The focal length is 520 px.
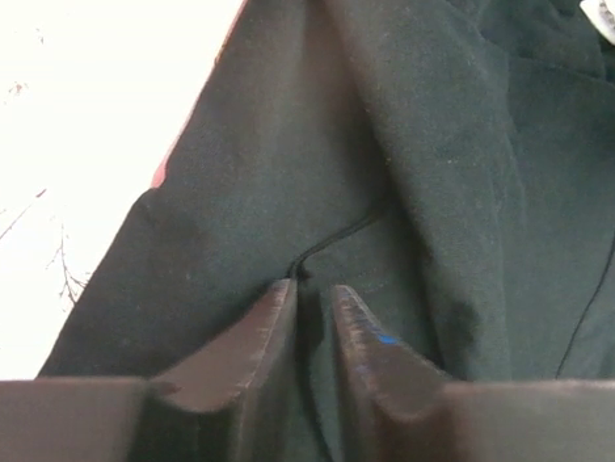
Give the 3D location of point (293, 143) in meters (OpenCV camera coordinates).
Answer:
(-0.004, -0.026, 0.156)

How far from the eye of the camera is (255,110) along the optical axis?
0.149 metres

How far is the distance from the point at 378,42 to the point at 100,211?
0.091 meters

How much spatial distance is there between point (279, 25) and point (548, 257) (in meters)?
0.136

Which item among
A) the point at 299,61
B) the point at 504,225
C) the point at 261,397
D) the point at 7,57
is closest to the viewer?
the point at 261,397

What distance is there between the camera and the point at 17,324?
12.8cm

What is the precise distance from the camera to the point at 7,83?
0.125 meters

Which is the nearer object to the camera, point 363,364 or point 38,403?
point 38,403

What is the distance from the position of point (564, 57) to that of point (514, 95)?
0.106ft

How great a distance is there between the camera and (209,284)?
0.141m

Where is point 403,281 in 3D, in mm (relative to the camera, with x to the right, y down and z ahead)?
(31, 16, 166)

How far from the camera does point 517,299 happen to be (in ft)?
0.627

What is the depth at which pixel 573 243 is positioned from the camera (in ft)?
0.688

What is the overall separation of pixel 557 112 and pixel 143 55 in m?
0.159

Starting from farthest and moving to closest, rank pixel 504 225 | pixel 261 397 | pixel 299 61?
1. pixel 504 225
2. pixel 299 61
3. pixel 261 397

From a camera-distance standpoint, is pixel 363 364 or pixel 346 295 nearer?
pixel 363 364

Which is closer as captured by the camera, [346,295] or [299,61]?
[346,295]

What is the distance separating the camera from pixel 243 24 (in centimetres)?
15.0

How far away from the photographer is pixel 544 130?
0.203 m

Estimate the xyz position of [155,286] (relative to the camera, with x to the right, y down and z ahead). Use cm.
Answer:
(-4.0, 1.5, 13.7)

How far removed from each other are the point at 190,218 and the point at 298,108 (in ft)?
0.157

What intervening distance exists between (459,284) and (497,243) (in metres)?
0.027

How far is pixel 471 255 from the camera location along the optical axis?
15.9 centimetres
